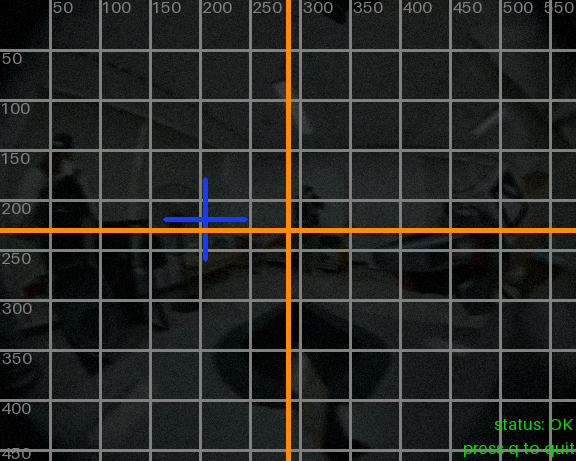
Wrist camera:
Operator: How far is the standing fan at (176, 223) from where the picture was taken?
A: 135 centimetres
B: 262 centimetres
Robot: A
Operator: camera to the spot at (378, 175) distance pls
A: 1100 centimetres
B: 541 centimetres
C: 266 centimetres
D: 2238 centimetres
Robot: C
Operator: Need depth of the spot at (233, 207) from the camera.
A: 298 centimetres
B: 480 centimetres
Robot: A
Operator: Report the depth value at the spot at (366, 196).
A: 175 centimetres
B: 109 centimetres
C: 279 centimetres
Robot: C
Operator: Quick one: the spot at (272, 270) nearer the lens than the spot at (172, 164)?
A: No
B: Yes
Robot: A
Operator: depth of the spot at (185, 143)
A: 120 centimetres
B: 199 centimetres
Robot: B
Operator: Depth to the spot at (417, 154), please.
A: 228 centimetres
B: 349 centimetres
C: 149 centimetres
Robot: A
